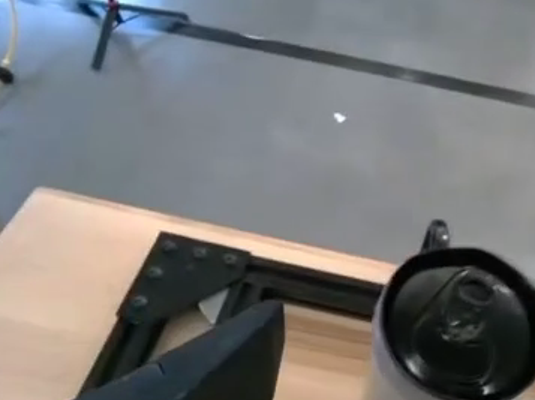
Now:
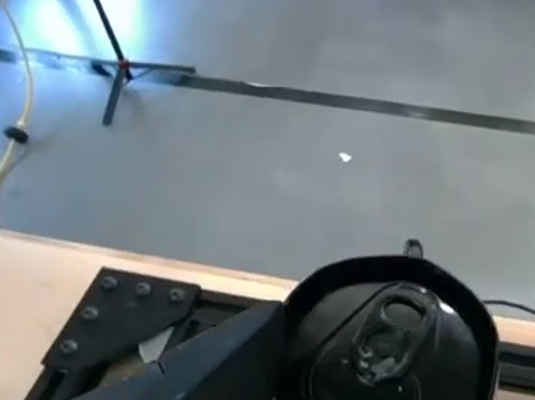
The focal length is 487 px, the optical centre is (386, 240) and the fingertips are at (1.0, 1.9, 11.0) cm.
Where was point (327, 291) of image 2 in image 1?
[415, 272]
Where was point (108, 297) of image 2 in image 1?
[169, 259]
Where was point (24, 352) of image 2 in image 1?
[96, 304]
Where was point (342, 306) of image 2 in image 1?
[430, 284]
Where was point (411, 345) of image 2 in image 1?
[484, 317]
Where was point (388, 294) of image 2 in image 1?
[464, 277]
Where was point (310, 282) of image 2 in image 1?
[407, 266]
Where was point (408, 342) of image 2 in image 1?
[481, 314]
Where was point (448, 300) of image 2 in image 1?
[508, 284]
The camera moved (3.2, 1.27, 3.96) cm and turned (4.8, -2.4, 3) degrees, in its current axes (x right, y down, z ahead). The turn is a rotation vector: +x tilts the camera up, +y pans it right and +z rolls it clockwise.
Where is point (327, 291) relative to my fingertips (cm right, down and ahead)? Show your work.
Same point in image 1: (415, 272)
Lens distortion: small
Corrected for the turn = (415, 272) rotated by (-4.8, 2.4, -3) degrees = (439, 311)
Shift in x = 439 − 327 = 112 px
Pixels from centre = 439 − 386 = 53 px
Depth = (focal length × move right − pixels from centre × move ahead) ÷ shift = (487 × 3.2 − 53 × 3.96) ÷ 112 = (1558.4 − 209.88) ÷ 112 = 1348.52 ÷ 112 = 12.0 cm
Right of the camera = (x − centre x) × depth ÷ focal length = (327 − 386) × 12.0 ÷ 487 = -1.5 cm
Down from the camera = (y − centre y) × depth ÷ focal length = (291 − 240) × 12.0 ÷ 487 = 1.3 cm
From the fingertips = (right, down, depth) − fingertips = (-1.5, 1.3, 12.0) − (1.0, 1.9, 11.0) = (-2.5, -0.6, 1.0) cm
Would closing now pinch that exact spot? maybe
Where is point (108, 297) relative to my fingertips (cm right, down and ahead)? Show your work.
Same point in image 1: (169, 259)
Lens distortion: small
Corrected for the turn = (169, 259) rotated by (-4.8, 2.4, -3) degrees = (194, 310)
Shift in x = 194 − 108 = 86 px
Pixels from centre = 194 − 386 = -192 px
Depth = (focal length × move right − pixels from centre × move ahead) ÷ shift = (487 × 3.2 − (-192) × 3.96) ÷ 86 = (1558.4 − (-760.32)) ÷ 86 = 2318.72 ÷ 86 = 27.0 cm
Right of the camera ≈ -15.6 cm
Down from the camera ≈ 3.2 cm
From the fingertips = (right, down, depth) − fingertips = (-15.6, 3.2, 27.0) − (1.0, 1.9, 11.0) = (-16.6, 1.3, 16.0) cm
Would closing now pinch that exact spot? no
